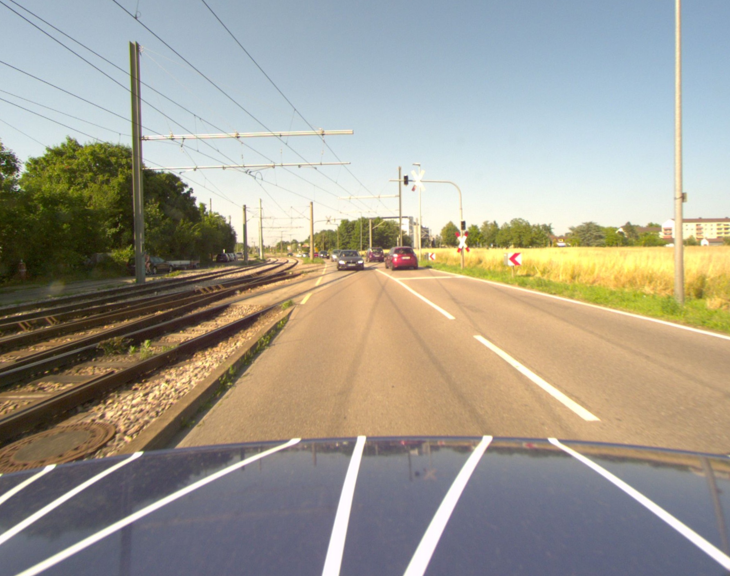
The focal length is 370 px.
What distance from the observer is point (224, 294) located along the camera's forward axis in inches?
563

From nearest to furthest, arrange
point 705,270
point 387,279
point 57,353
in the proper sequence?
point 57,353, point 705,270, point 387,279

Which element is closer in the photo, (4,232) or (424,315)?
(424,315)

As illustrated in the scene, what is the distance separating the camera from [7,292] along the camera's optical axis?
17957 millimetres

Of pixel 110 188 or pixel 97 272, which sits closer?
pixel 97 272

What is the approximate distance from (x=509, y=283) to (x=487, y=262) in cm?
684

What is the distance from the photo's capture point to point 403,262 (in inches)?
882

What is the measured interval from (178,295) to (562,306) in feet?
41.7

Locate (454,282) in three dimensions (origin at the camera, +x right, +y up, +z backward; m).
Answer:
(3.81, 0.28, -15.93)

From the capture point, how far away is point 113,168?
111ft

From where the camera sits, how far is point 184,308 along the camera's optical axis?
38.2 feet

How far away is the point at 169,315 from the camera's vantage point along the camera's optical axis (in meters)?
10.7

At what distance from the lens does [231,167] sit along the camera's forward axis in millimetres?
18084

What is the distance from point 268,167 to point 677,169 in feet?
52.2

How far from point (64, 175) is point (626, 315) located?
1664 inches

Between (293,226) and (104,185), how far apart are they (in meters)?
35.6

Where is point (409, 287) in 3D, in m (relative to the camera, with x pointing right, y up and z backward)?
(1.72, 0.07, -14.52)

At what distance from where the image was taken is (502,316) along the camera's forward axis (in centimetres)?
850

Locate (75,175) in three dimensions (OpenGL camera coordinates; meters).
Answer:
(-26.54, 10.38, -33.00)

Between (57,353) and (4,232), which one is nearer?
(57,353)

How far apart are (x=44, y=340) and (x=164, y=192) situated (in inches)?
1406

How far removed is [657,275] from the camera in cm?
1101

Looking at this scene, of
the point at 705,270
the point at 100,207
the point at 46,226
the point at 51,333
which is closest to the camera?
the point at 51,333
